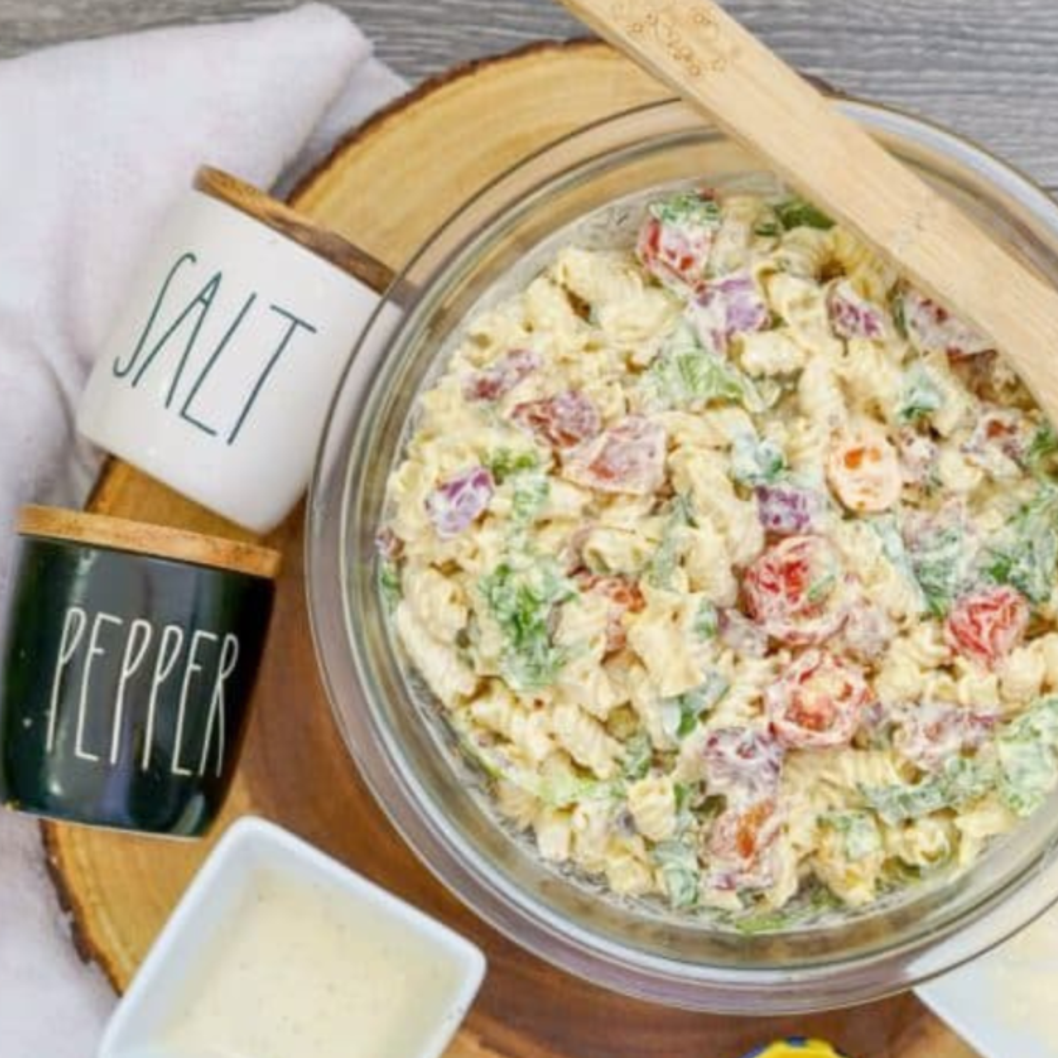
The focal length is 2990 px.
Q1. I'd like the distance from the camera to the surface at <564, 816>. Use cm. Answer in a sentence.
A1. It's 79.0 cm away.

Q2. Camera distance of the surface at <1029, 1013> (cm)? Answer in a sentence.
A2. I'd estimate 84.5 cm.

Q3. what depth is the wooden lid on pepper jar at
Use cm. Tell me briefly.
A3. Somewhere near 80.3 cm.

Q4. How far is the red tomato piece near <795, 590> from where the picture was taken (cm)? Tell me briefly.
A4. 76.2 cm from the camera.

Q5. Give me the range from the camera to the surface at <917, 450>. Use cm. Tell me briefly.
A5. Roughly 77.8 cm.

Q6. does the surface at <823, 252> sit further than 45 cm away from the lens
A6. yep

